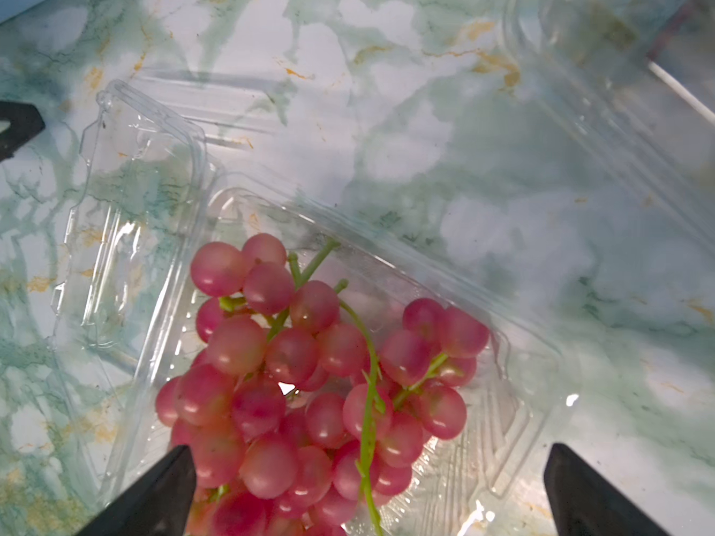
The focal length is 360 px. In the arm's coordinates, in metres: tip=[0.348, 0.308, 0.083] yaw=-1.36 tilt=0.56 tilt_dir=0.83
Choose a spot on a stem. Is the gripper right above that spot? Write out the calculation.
Stem: pixel (374, 359)
Where the gripper would land: (393, 413)
Gap right in the image ~ -0.008 m
Gap up in the image ~ 0.016 m
Image right, in the arm's axes = (cos(yaw), sin(yaw)) = (cos(-1.36), sin(-1.36)) = (0.209, -0.978)
Image up, in the arm's axes = (-sin(yaw), cos(yaw)) = (0.978, 0.209)
Move = gap right * image right + gap up * image up = -0.008 * (0.209, -0.978) + 0.016 * (0.978, 0.209) = (0.014, 0.011) m
Goal = tip + move = (0.348, 0.308) + (0.014, 0.011) = (0.362, 0.319) m
Length of the move = sqrt(0.014**2 + 0.011**2) = 0.018 m
Lined up (within 0.02 m)? 0.018 < 0.02, so yes
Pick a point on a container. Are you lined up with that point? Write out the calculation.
Container: pixel (680, 51)
Where the gripper would land: (393, 413)
Gap right in the image ~ 0.092 m
Gap up in the image ~ 0.118 m
Image right, in the arm's axes = (cos(yaw), sin(yaw)) = (cos(-1.36), sin(-1.36)) = (0.209, -0.978)
Image up, in the arm's axes = (-sin(yaw), cos(yaw)) = (0.978, 0.209)
Move = gap right * image right + gap up * image up = 0.092 * (0.209, -0.978) + 0.118 * (0.978, 0.209) = (0.135, -0.065) m
Goal = tip + move = (0.348, 0.308) + (0.135, -0.065) = (0.483, 0.243) m
Length of the move = sqrt(0.135**2 + (-0.065)**2) = 0.150 m
Lined up (within 0.02 m)? 0.150 >= 0.02, so no
